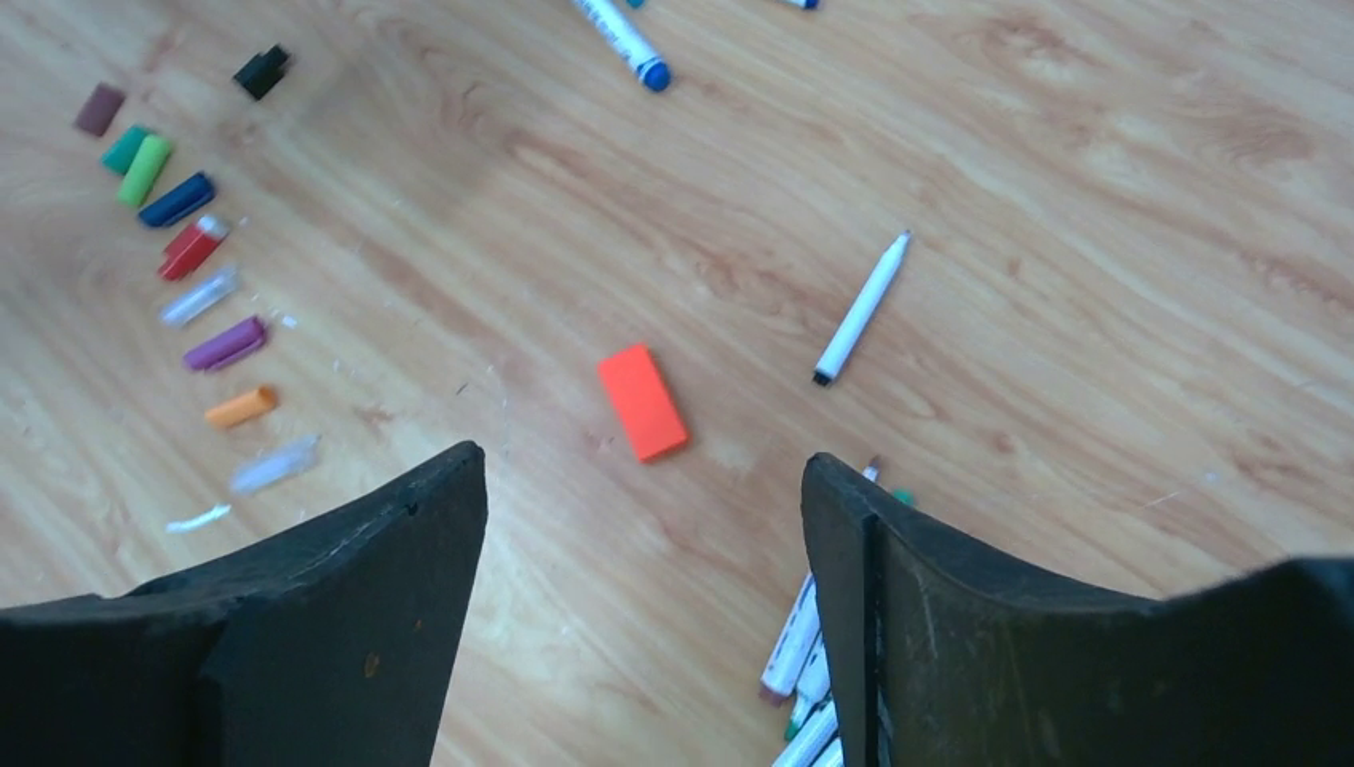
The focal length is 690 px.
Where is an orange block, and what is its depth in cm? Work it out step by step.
Location: (633, 379)
Edges: (619, 354), (665, 450)
Size in pixels = √((665 − 619)² + (450 − 354)²) = 106 px
Physical size ≈ 4.9 cm
Depth = focal length × physical size ÷ size in pixels = 690 × 4.9 ÷ 106 = 31.9 cm
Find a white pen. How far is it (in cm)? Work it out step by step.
Location: (890, 262)
Edges: (818, 384), (906, 232)
Size in pixels = √((906 − 818)² + (384 − 232)²) = 176 px
Physical size ≈ 8.4 cm
Depth = focal length × physical size ÷ size in pixels = 690 × 8.4 ÷ 176 = 32.9 cm
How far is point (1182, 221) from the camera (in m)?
0.312
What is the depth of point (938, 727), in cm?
7.5
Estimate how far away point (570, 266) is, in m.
0.344
